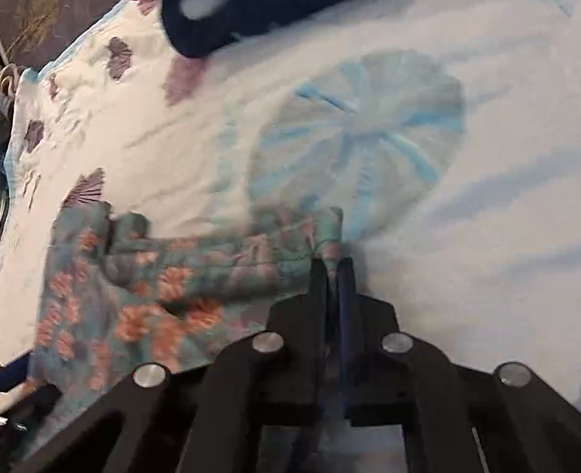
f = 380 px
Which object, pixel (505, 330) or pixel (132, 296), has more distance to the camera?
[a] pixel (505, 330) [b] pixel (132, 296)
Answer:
b
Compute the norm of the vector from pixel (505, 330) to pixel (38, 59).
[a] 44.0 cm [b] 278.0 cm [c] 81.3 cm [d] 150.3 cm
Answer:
d
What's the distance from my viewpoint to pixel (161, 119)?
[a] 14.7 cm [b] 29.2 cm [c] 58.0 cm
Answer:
b
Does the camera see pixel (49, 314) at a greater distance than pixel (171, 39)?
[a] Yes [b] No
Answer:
b
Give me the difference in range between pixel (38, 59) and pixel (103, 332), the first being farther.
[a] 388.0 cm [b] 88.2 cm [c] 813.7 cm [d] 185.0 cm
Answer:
b
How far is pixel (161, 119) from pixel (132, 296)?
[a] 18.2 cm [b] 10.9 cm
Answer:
a
